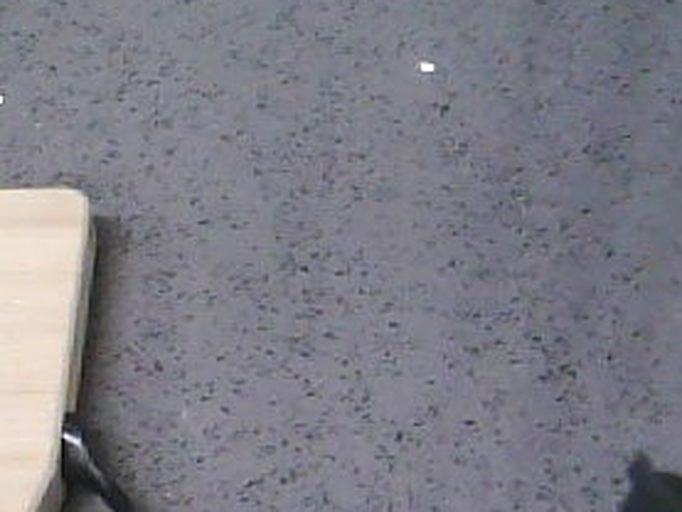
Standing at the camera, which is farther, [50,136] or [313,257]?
[50,136]

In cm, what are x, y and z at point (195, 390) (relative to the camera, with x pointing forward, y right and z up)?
(33.6, -4.1, -3.8)

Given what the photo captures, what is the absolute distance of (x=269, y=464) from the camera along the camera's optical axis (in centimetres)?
32.1

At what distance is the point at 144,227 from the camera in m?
0.38

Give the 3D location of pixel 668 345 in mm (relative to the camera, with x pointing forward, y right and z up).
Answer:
(349, 92, -25)

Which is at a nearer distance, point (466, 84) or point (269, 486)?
point (269, 486)

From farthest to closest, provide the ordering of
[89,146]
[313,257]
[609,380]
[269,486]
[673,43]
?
[673,43]
[89,146]
[313,257]
[609,380]
[269,486]

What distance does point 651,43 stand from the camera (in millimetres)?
442

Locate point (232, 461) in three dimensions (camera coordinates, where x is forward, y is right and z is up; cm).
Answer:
(32.1, -2.9, -5.5)

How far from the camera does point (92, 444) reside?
31.6cm

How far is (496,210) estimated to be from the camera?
0.39m

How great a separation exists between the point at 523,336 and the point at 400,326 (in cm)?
3.5

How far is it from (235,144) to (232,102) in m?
0.02

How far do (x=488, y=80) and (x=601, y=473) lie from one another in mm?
161

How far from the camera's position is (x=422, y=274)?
1.202ft

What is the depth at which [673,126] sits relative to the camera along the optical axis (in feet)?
1.35

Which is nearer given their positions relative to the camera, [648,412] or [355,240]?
[648,412]

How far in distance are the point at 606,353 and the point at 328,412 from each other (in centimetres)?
8.1

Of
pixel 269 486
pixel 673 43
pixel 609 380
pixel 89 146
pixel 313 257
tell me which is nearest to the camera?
pixel 269 486

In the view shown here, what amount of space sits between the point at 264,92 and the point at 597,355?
0.15 meters

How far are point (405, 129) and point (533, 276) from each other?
0.248 ft

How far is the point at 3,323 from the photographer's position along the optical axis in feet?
1.08

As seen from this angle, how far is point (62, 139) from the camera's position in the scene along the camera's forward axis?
15.97 inches
